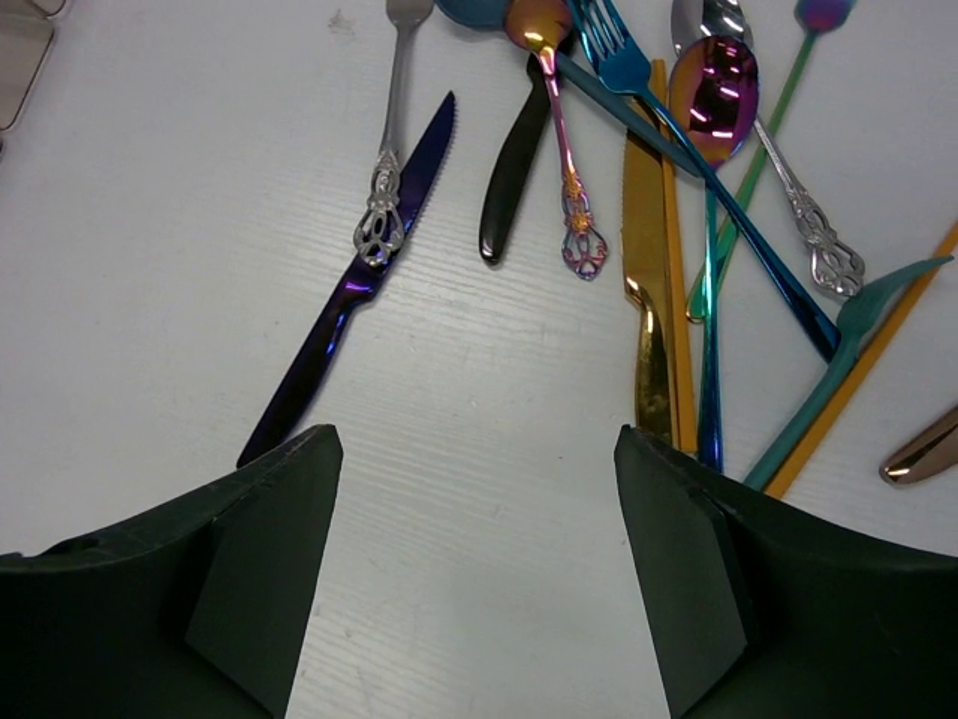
Filling the blank in 'the dark blue knife at column 364, row 276 is to the ___ of the blue fork at column 623, row 68', which word makes it false, left or right? Format: JSON
Answer: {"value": "right"}
If this photo were mirrored left to right, would the gold knife at column 653, row 277 end up on the right half? Format: JSON
Answer: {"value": "no"}
To close the gap between the dark blue knife at column 364, row 276 and the blue fork at column 623, row 68 by moving only the blue fork at column 623, row 68, which way should the arm slide it in the image, left or right? Format: JSON
Answer: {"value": "left"}
Consider two statements: the silver fork at column 377, row 238 is to the right of the gold knife at column 653, row 277, and the silver fork at column 377, row 238 is to the left of the gold knife at column 653, row 277. Which statement holds, the first claim or the second claim? Format: JSON
Answer: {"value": "the second claim"}
